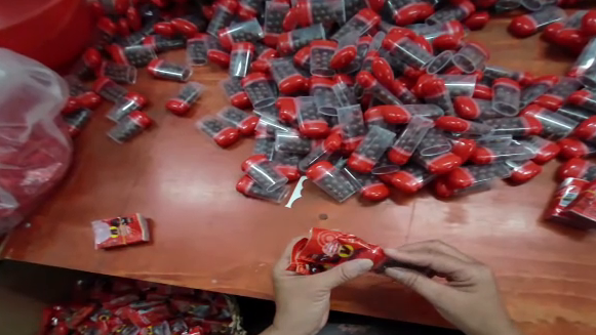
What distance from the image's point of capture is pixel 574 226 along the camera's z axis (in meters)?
0.348

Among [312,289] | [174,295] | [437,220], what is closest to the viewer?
[312,289]

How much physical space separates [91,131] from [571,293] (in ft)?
2.421

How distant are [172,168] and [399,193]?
0.336 meters

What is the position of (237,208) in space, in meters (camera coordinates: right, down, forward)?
(-0.082, 0.073, 0.444)

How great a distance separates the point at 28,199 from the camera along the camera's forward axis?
481 mm

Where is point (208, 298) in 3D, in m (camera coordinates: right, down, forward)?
(-0.175, 0.323, 0.566)

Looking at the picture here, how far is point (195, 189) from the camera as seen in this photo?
0.482m

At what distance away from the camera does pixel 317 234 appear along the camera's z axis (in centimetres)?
26.8

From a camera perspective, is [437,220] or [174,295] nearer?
[437,220]

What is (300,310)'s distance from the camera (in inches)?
9.67

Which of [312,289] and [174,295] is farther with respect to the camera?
[174,295]

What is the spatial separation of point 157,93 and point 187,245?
33.8 cm

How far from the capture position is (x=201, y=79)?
61.3cm

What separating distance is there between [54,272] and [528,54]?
1.028m

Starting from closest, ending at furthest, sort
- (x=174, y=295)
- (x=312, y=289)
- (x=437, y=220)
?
(x=312, y=289) < (x=437, y=220) < (x=174, y=295)

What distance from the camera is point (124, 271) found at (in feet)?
1.400

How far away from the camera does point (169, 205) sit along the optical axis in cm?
47.4

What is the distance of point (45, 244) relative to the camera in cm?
47.8

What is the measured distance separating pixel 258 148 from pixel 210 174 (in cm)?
8.7

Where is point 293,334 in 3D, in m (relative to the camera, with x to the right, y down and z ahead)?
(-0.005, 0.188, 0.241)

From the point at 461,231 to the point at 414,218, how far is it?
60 millimetres
